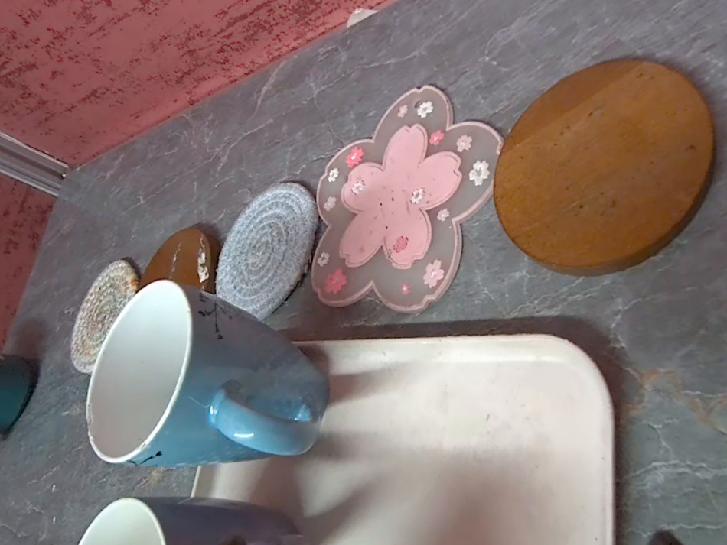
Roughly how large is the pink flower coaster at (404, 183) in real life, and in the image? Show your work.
True size ≈ 14.1 cm
Opposite edges: (355, 301), (445, 96)
Apparent size = √((445 − 355)² + (301 − 96)²) = 224 px
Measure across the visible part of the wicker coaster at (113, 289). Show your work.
True size ≈ 10.9 cm
Opposite edges: (72, 362), (128, 261)
Apparent size = √((128 − 72)² + (362 − 261)²) = 115 px
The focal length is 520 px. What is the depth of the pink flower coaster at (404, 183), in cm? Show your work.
Depth = focal length × true size / apparent size = 520 × 14.1 / 224 = 32.7 cm
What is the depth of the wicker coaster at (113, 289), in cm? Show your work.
Depth = focal length × true size / apparent size = 520 × 10.9 / 115 = 49.3 cm
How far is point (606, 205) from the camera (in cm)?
24.8
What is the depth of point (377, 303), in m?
0.32
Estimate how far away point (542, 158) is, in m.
0.28
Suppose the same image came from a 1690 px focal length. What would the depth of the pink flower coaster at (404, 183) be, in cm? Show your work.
Depth = focal length × true size / apparent size = 1690 × 14.1 / 224 = 106.4 cm
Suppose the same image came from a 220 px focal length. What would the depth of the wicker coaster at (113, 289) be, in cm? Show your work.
Depth = focal length × true size / apparent size = 220 × 10.9 / 115 = 20.9 cm
